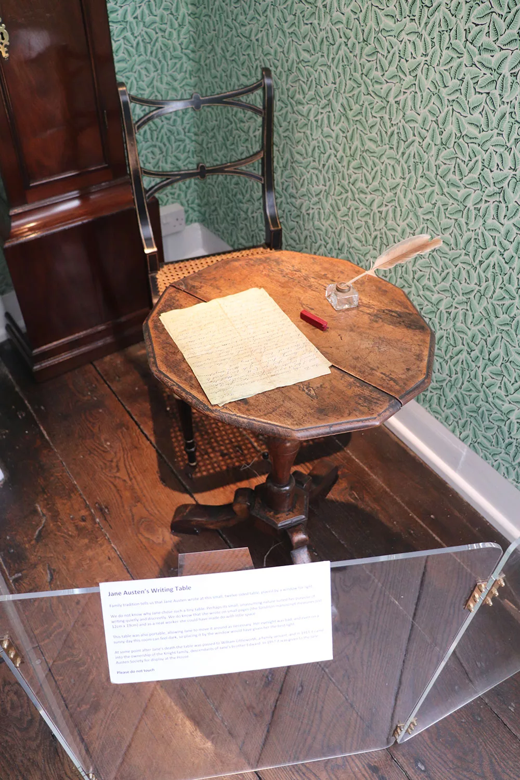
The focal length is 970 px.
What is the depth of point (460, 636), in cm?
151.8
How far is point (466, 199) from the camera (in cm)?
180.0
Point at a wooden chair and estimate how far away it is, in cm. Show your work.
Location: (202, 171)
Endpoints: (190, 467), (208, 96)
Size in the image = sqrt((208 - 190)^2 + (467 - 96)^2) = 371 px
True size ≈ 75.8 cm
Distance from the camera = focal length * true size / size in the image = 970 * 75.8 / 371 = 198.2 cm
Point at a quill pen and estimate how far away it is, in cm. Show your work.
Location: (401, 254)
Endpoints: (348, 282), (440, 238)
Size in the image = sqrt((440 - 348)^2 + (282 - 238)^2) = 102 px
True size ≈ 17.9 cm
Distance from the camera = focal length * true size / size in the image = 970 * 17.9 / 102 = 170.2 cm
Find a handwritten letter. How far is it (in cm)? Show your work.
Location: (243, 346)
Endpoints: (162, 323), (327, 366)
Size in the image = sqrt((327 - 162)^2 + (366 - 323)^2) = 171 px
True size ≈ 29.0 cm
Distance from the camera = focal length * true size / size in the image = 970 * 29.0 / 171 = 164.5 cm
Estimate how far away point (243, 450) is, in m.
2.151
